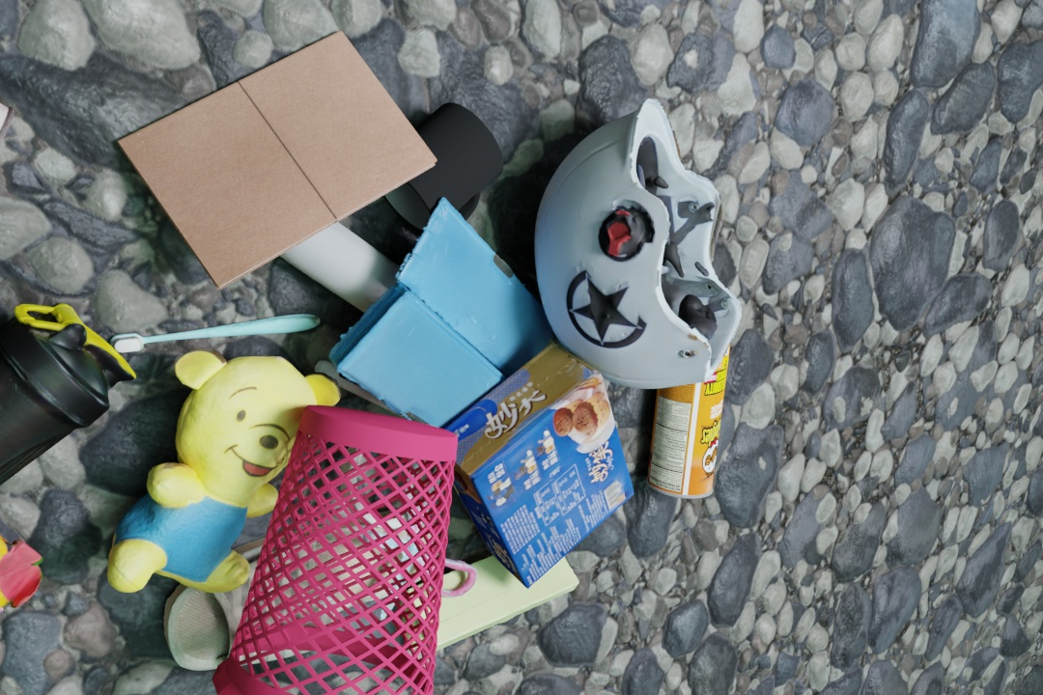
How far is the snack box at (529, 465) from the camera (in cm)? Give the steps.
Edge pixels: (460, 501), (606, 386)
Actual size ~ 18.1 cm
Size in the image = sqrt((606 - 460)**2 + (501 - 386)**2) = 186 px
Focal length ~ 890 px
Distance from the camera = focal length * actual size / size in the image = 890 * 18.1 / 186 = 86.6 cm
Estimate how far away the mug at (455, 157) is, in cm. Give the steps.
Edge pixels: (480, 119), (406, 222)
Actual size ~ 11.4 cm
Size in the image = sqrt((480 - 406)**2 + (222 - 119)**2) = 127 px
Distance from the camera = focal length * actual size / size in the image = 890 * 11.4 / 127 = 79.9 cm
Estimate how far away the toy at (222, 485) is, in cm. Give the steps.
Edge pixels: (265, 356), (185, 586)
Actual size ~ 20.2 cm
Size in the image = sqrt((265 - 185)**2 + (586 - 356)**2) = 244 px
Distance from the camera = focal length * actual size / size in the image = 890 * 20.2 / 244 = 73.7 cm
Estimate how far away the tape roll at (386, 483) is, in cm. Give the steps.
Edge pixels: (343, 490), (433, 490)
Actual size ~ 8.6 cm
Size in the image = 433 - 343 = 90 px
Distance from the camera = focal length * actual size / size in the image = 890 * 8.6 / 90 = 85.0 cm
